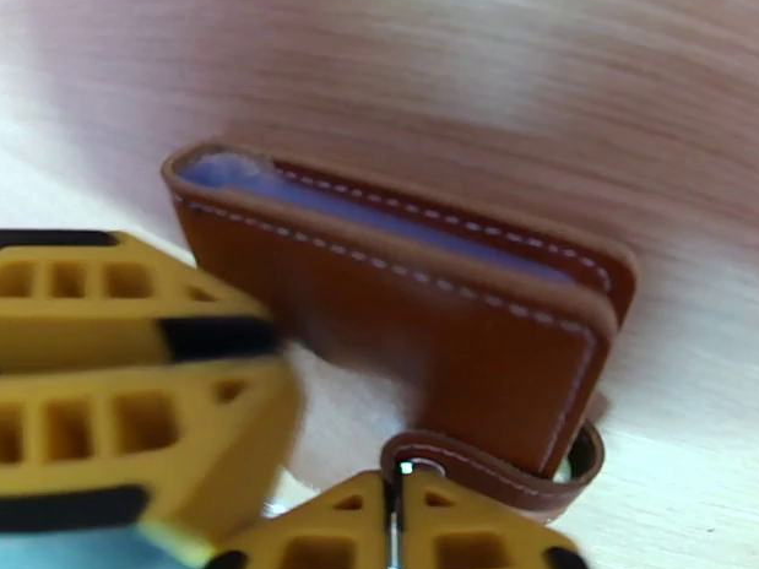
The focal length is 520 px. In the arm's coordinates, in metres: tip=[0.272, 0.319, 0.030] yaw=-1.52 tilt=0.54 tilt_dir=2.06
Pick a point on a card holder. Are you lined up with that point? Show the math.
Card holder: pixel (408, 315)
Where the gripper would land: (450, 402)
Offset right in the image ≈ -0.004 m
Offset up in the image ≈ 0.038 m
Image right, in the arm's axes = (cos(yaw), sin(yaw)) = (cos(-1.52), sin(-1.52)) = (0.051, -0.999)
Image up, in the arm's axes = (-sin(yaw), cos(yaw)) = (0.999, 0.051)
Move = offset right * image right + offset up * image up = -0.004 * (0.051, -0.999) + 0.038 * (0.999, 0.051) = (0.038, 0.006) m
New position = tip + move = (0.272, 0.319) + (0.038, 0.006) = (0.310, 0.325) m
Distance to move = sqrt(0.038^2 + 0.006^2) = 0.038 m
Lined up (within 0.02 m)? 0.038 >= 0.02, so no
